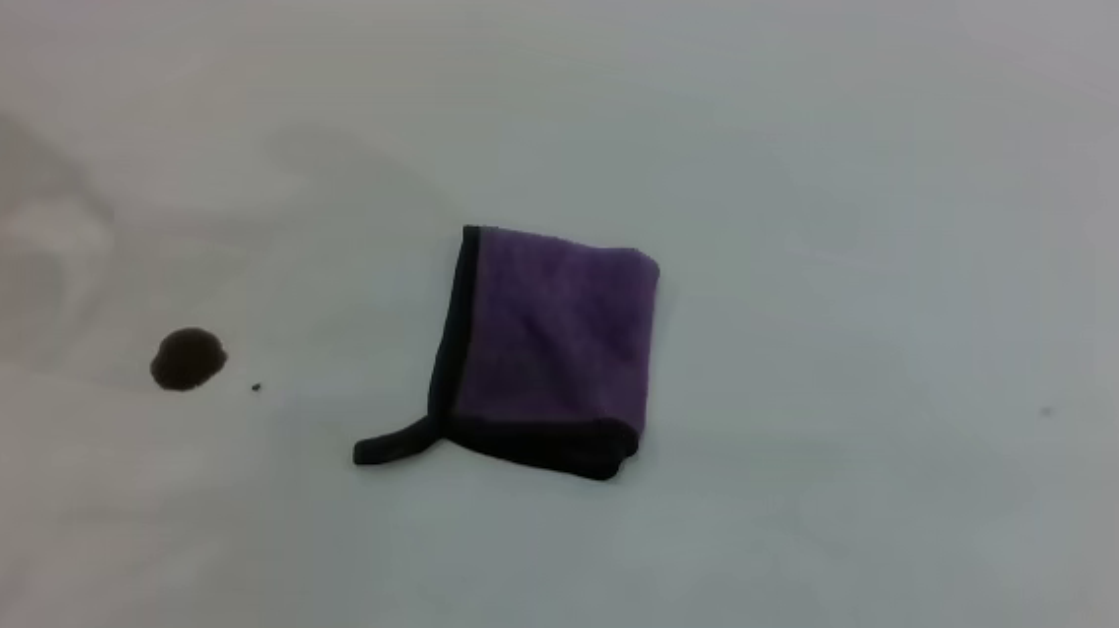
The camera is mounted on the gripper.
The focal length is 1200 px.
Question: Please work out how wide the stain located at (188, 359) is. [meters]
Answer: 0.03

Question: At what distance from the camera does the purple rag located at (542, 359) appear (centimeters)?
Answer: 57

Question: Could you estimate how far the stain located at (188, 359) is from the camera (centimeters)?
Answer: 58

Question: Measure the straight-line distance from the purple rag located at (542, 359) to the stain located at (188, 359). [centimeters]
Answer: 17

